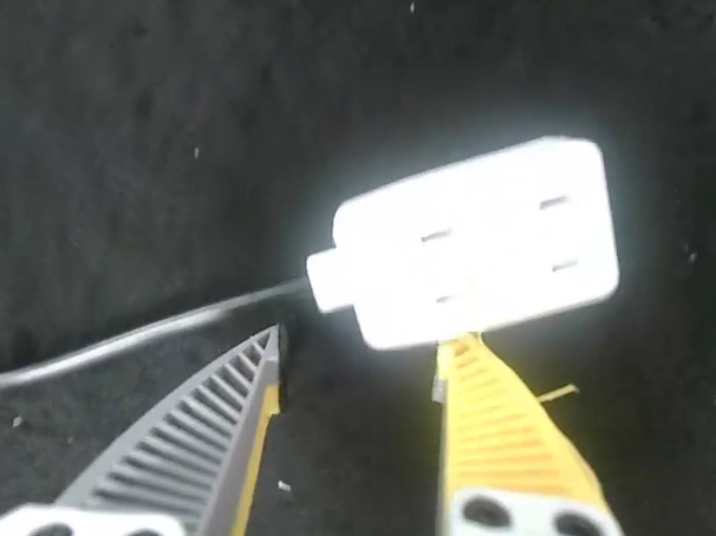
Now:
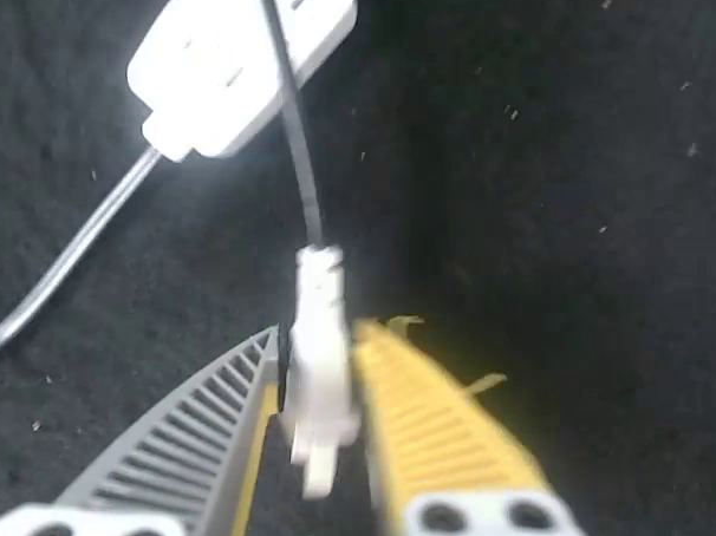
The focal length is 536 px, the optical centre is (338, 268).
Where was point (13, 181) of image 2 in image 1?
[72, 96]
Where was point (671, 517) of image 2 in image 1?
out of view
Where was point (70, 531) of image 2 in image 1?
on the gripper
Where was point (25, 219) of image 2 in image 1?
[73, 149]
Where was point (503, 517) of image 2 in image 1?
on the gripper
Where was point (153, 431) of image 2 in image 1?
on the gripper
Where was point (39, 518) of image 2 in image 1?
on the gripper
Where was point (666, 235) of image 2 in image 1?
out of view
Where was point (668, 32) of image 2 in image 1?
out of view
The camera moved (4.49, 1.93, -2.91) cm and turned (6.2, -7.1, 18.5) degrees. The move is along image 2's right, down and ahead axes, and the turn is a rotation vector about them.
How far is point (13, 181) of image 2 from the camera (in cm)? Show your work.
Same point in image 1: (72, 96)
Lens distortion: small
Without the rotation = (72, 96) rotated by (-6.2, 7.1, -18.5) degrees = (125, 240)
Disparity in x = 125 - 13 = 112 px
Pixels from centre = 125 - 338 = -213 px
Depth = (focal length · move right - pixels from centre · move ahead) / disparity = (536 · 4.49 - (-213) · (-2.91)) / 112 = (2406.64 - 619.83) / 112 = 1786.81 / 112 = 16.0 cm
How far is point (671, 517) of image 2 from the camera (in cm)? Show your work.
Same point in image 1: out of view, so can't triangulate
Depth by eye ≈ 15.5 cm
